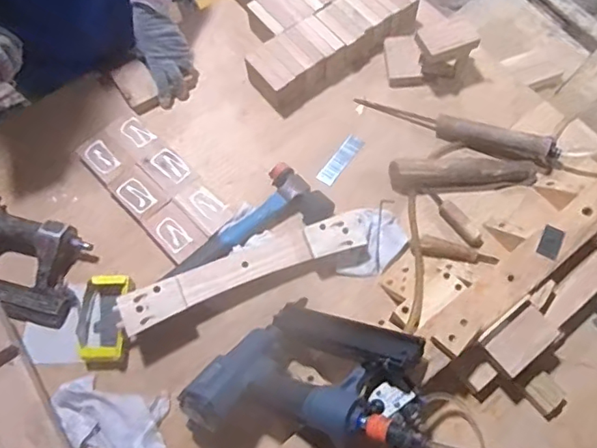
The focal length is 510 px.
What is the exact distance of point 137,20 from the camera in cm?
89.6

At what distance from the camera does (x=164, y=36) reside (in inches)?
35.66

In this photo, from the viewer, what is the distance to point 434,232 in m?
0.828

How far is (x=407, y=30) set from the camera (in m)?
0.932

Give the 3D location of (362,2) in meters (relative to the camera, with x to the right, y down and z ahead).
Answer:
(0.121, -0.419, 0.969)

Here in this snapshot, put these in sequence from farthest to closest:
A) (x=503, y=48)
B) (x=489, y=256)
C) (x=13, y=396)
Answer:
1. (x=503, y=48)
2. (x=489, y=256)
3. (x=13, y=396)

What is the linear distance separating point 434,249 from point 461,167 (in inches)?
5.67

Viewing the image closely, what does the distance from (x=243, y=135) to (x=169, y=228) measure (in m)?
0.211

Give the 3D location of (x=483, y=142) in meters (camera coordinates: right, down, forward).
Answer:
(0.318, -0.139, 0.871)

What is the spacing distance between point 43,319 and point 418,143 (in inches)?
26.49

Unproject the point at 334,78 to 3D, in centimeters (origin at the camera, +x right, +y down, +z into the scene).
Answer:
(6.6, -26.8, 94.4)

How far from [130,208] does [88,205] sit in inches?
3.24

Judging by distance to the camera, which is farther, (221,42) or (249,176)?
(221,42)

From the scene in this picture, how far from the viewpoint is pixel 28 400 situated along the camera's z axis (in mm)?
683

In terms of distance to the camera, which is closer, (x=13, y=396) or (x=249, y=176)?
(x=13, y=396)

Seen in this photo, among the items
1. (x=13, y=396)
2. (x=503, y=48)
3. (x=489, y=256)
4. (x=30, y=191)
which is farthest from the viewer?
(x=503, y=48)

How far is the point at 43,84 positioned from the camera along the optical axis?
3.366ft

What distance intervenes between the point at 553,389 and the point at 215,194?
589 mm

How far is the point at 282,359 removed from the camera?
720 mm

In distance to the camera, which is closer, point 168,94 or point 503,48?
point 168,94

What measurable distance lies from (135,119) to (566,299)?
0.767 m

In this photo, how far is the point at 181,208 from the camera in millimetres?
852

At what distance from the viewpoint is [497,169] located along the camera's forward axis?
0.836 meters
